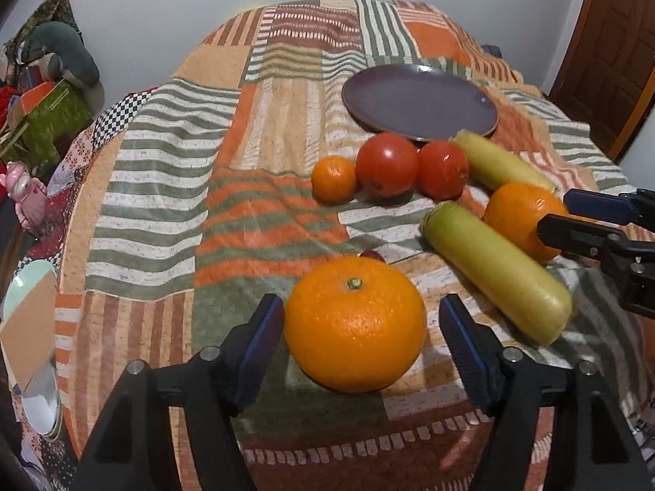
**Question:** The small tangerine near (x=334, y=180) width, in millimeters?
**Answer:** Roughly 35 mm.

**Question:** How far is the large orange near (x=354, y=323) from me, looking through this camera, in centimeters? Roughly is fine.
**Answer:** It's about 10 cm away.

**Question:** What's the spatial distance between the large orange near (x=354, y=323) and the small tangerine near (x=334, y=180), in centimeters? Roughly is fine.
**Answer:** 13 cm or so.

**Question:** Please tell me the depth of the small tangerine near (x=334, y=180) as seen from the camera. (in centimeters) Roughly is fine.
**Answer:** Estimated at 21 cm.

